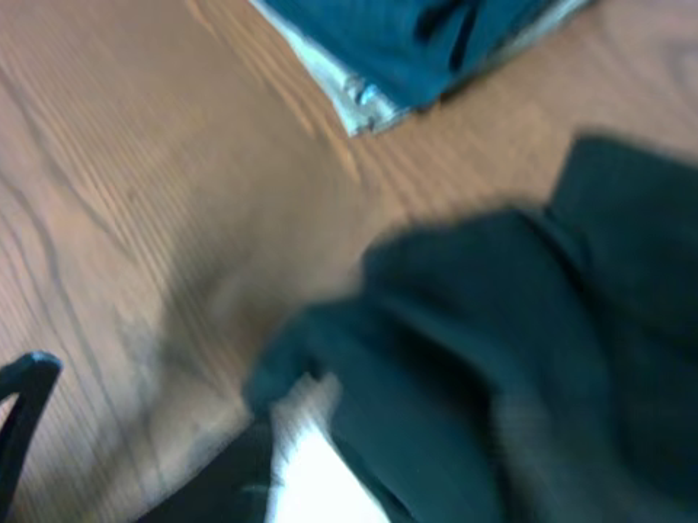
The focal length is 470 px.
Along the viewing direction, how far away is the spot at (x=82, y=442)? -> 37.0 centimeters
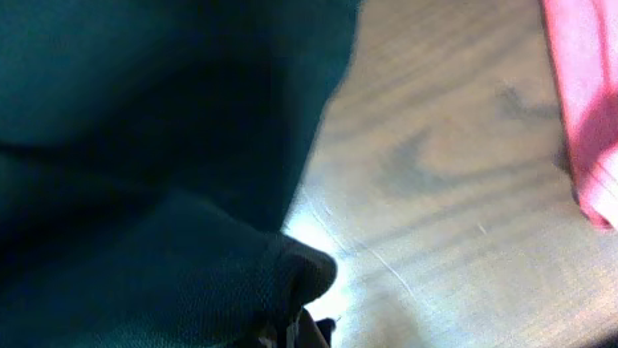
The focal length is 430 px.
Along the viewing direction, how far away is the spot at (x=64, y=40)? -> 20.9 centimeters
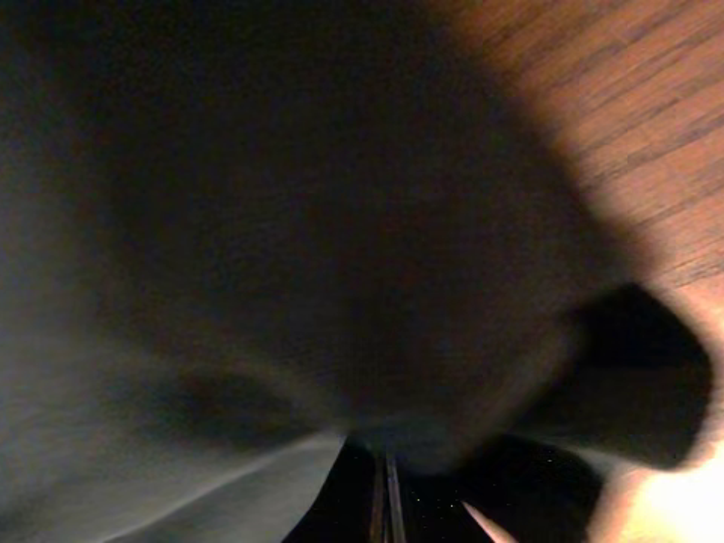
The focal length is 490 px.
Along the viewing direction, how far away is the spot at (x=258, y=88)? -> 7.3 centimeters
